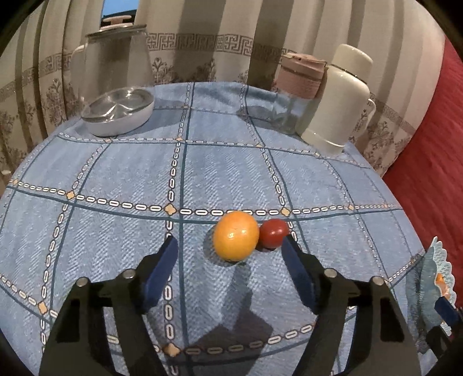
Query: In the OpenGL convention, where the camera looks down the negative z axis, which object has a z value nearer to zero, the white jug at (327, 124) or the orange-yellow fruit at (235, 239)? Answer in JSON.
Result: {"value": "the orange-yellow fruit"}
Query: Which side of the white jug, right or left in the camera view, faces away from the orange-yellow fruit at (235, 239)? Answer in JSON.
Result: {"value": "right"}
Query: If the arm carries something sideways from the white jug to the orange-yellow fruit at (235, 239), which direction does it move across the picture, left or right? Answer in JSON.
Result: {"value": "left"}
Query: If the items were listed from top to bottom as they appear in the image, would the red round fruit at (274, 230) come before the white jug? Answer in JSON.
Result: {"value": "no"}
